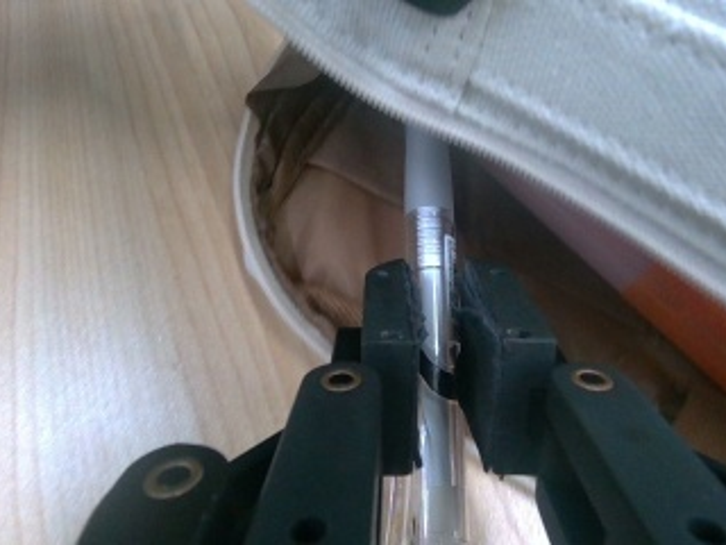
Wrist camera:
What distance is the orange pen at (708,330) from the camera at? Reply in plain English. From the lens, the orange pen at (708,330) is about 10.7 centimeters away.
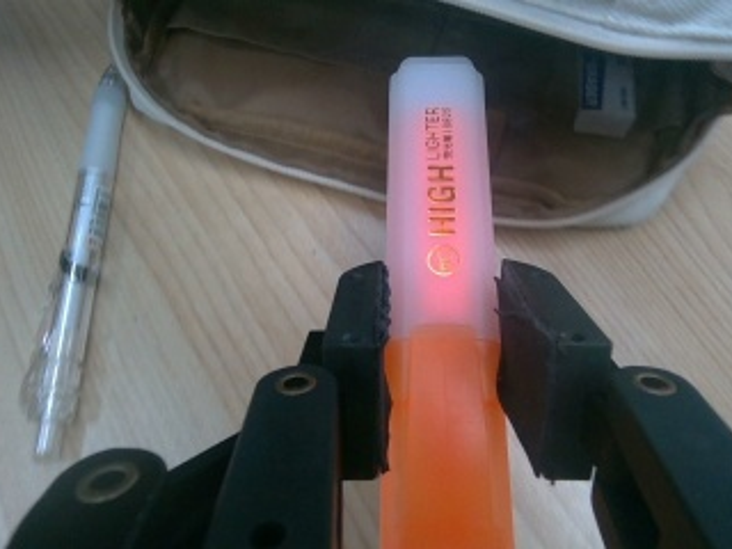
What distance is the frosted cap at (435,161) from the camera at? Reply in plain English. From the lens, the frosted cap at (435,161) is about 9.8 centimeters away.
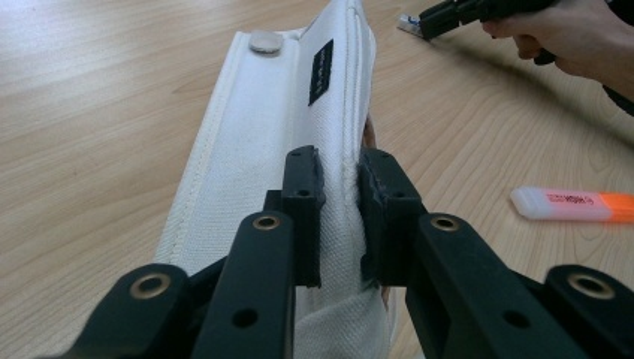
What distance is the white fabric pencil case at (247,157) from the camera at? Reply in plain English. From the lens, the white fabric pencil case at (247,157) is about 20.2 centimeters away.
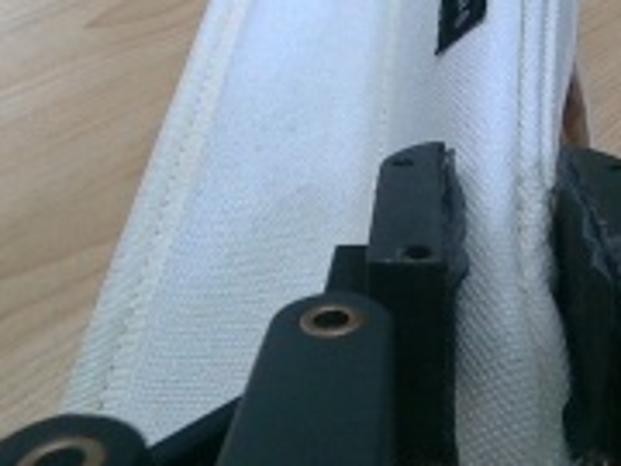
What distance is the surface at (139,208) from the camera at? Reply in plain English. From the lens, the surface at (139,208) is about 19.5 centimeters away.
